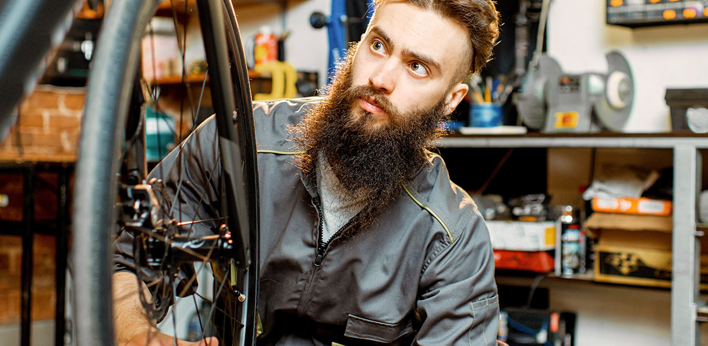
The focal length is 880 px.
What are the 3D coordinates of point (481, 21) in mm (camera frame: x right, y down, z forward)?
(217, -257, 1491)

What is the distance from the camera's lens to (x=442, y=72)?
148 cm

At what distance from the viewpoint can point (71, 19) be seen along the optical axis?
0.68m

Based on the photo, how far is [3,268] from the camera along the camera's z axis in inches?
148

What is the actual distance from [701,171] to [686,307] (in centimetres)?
58

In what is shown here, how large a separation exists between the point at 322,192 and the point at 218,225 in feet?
0.77

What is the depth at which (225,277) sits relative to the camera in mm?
1246

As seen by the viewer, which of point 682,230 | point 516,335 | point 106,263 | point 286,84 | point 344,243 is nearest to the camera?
point 106,263

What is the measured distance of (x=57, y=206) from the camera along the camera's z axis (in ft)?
10.7

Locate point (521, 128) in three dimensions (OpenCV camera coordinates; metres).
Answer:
(0.56, -0.15, 2.92)

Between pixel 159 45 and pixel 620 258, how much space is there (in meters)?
2.66

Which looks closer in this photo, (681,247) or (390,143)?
(390,143)

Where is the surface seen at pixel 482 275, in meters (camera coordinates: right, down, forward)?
(0.21, 0.17, 1.45)

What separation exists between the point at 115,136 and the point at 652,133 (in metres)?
2.13

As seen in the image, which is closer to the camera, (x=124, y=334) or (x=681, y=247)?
(x=124, y=334)

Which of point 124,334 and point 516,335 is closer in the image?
point 124,334

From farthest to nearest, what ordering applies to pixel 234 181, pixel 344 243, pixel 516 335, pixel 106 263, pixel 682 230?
pixel 516 335 → pixel 682 230 → pixel 344 243 → pixel 234 181 → pixel 106 263

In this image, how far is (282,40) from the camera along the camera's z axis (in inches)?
160

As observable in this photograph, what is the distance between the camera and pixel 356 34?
3.68 meters

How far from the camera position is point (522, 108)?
294 cm

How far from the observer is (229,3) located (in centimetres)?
116

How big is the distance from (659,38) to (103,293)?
283 centimetres

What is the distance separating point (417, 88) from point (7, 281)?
2864mm
